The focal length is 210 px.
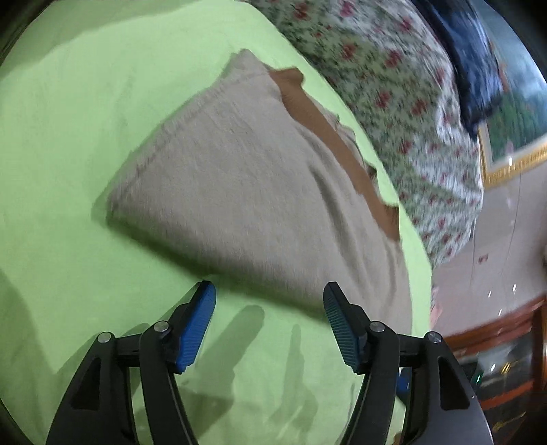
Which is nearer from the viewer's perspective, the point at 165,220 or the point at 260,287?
the point at 165,220

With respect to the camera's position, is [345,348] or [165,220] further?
[165,220]

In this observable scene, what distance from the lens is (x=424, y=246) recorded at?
712mm

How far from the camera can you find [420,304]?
54.7 cm

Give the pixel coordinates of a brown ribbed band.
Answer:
(328, 137)

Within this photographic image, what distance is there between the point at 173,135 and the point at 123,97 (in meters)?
0.07

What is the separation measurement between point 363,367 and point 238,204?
10.9 centimetres

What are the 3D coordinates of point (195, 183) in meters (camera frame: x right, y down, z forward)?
(-0.043, -0.026, 0.113)

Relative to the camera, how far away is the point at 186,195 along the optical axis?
108 millimetres

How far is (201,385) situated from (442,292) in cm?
201.2

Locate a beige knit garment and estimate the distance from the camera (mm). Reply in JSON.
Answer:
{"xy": [246, 191], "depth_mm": 135}

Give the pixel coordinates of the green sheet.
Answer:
(68, 171)

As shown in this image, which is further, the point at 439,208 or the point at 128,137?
the point at 439,208

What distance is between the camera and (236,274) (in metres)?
0.13

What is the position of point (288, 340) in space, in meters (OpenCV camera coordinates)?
(0.015, 0.089, 0.153)

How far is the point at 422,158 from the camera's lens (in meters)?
0.45

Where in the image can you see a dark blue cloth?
(471, 51)

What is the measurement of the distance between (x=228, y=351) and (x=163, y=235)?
0.270 ft

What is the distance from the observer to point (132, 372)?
0.07 m

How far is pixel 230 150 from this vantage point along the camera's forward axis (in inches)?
5.29

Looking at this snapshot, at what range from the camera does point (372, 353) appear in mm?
62
